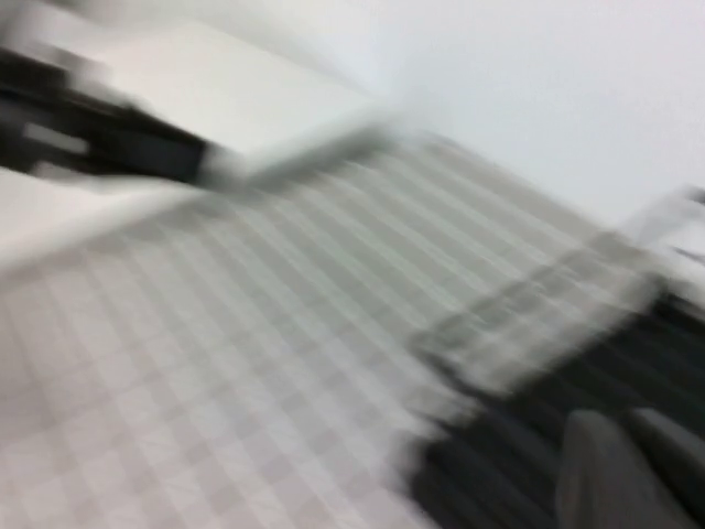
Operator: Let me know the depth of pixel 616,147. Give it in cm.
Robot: 64.8 cm
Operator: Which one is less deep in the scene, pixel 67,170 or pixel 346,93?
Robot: pixel 67,170
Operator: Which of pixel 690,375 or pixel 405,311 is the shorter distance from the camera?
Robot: pixel 690,375
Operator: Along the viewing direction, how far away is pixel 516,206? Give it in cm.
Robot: 67.8 cm
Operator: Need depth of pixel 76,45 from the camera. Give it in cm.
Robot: 105.5 cm
